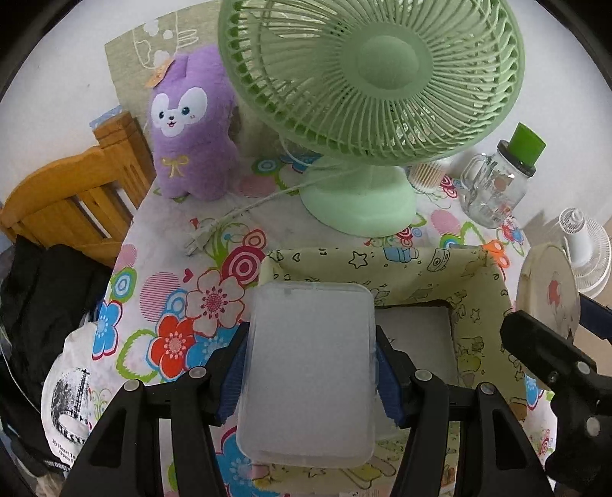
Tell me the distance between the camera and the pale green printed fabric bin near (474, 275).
approx. 176 millimeters
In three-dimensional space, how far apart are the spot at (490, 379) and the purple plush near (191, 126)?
approx. 410 millimeters
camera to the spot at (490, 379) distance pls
approx. 140 millimeters
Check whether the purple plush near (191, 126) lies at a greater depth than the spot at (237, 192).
nope
